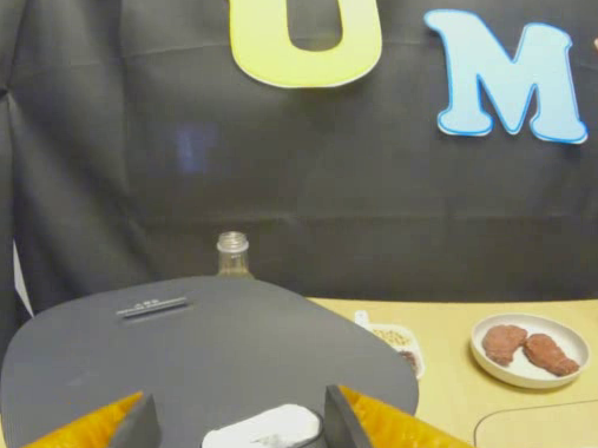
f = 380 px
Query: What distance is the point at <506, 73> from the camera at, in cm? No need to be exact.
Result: Looks like 66 cm.
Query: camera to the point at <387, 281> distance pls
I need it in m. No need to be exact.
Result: The depth is 0.77 m.
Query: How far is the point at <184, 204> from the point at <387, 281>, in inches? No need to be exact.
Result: 18 in
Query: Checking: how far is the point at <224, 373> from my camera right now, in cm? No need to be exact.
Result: I'd say 19 cm.
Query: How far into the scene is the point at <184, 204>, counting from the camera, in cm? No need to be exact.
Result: It's about 78 cm away.
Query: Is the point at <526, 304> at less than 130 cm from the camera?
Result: Yes.
